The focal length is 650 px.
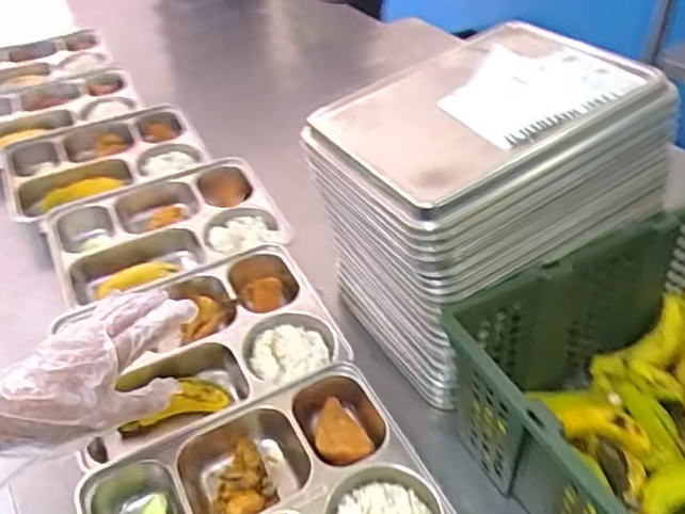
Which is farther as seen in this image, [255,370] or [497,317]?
[255,370]

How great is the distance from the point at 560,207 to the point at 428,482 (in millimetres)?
266

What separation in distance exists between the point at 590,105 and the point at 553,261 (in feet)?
0.464

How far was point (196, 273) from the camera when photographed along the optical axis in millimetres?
781

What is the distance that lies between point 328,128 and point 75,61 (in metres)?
0.872

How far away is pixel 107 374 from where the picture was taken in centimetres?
52.1

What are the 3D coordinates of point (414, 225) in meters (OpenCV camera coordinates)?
(0.057, -0.025, 0.520)

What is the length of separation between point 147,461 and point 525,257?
385 millimetres

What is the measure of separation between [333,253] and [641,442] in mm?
389

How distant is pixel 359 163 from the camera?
22.43 inches

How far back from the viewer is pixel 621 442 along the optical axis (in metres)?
0.580

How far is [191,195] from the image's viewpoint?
3.070 ft

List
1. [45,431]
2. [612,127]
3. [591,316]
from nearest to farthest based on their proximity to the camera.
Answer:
[45,431] → [612,127] → [591,316]

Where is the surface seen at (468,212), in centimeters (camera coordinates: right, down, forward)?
(10.0, -3.5, 51.5)

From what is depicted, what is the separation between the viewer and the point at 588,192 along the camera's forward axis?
58.0 centimetres

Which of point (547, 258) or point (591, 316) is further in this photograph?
point (591, 316)

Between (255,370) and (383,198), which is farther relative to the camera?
(255,370)

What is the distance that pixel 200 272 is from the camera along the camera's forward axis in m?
0.783

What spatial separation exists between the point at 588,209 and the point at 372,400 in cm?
26.6

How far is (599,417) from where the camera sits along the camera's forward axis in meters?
0.587

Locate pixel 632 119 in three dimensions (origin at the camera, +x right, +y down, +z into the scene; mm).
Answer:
(252, -119, 569)

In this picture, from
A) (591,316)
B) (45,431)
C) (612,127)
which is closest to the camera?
(45,431)

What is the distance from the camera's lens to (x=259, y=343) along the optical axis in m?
0.711
